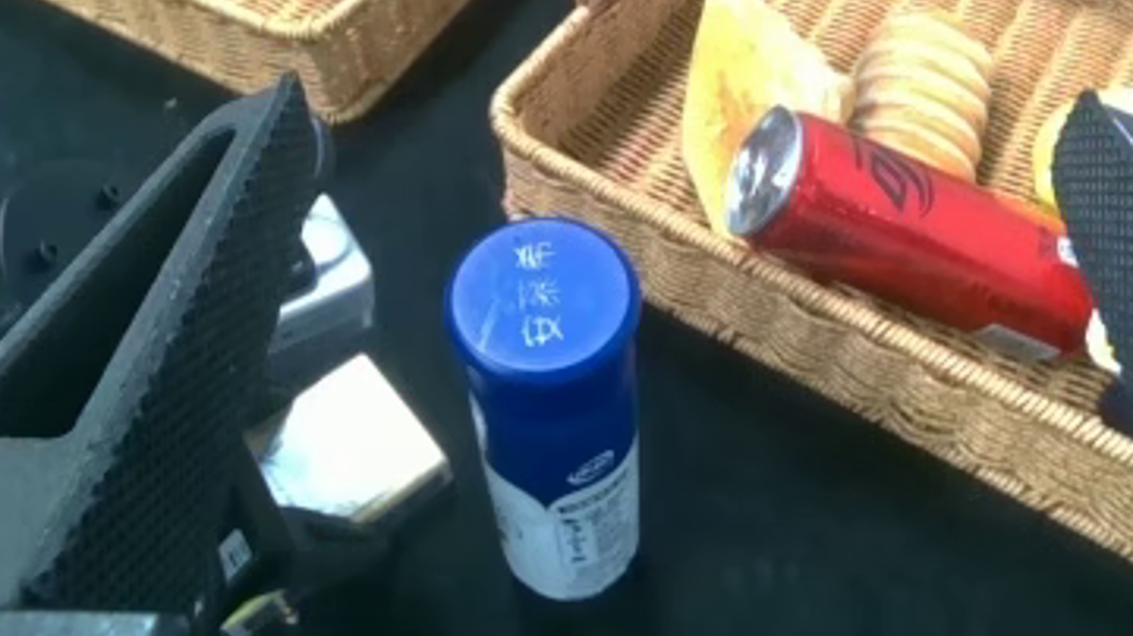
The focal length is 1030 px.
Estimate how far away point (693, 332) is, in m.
0.44
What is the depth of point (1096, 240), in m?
0.12
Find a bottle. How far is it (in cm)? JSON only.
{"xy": [549, 404], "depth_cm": 25.5}
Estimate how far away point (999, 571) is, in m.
0.38
